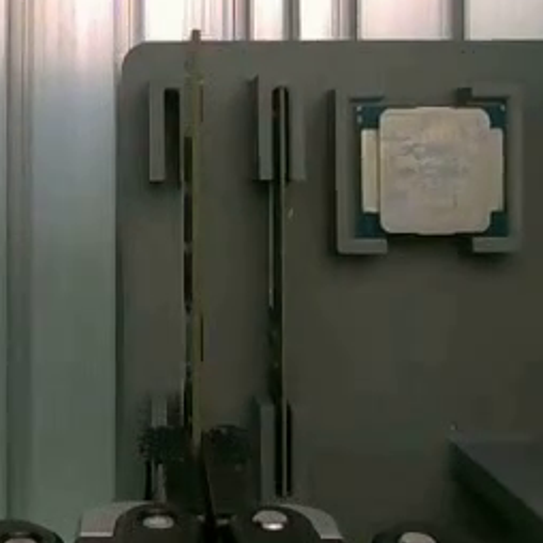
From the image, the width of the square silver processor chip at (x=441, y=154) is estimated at 4.8 cm.
